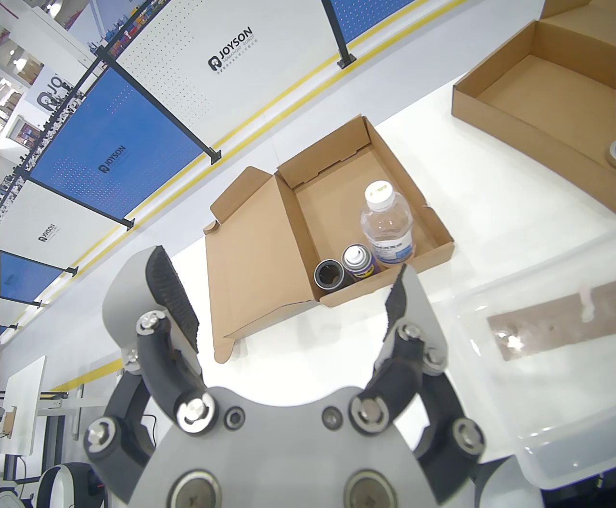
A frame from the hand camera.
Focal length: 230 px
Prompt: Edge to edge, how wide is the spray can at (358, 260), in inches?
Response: ~1.6in

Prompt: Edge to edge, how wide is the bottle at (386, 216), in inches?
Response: ~2.5in

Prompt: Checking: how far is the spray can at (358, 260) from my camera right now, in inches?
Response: ~12.7in

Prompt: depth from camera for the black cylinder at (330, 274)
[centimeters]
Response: ~37.8cm

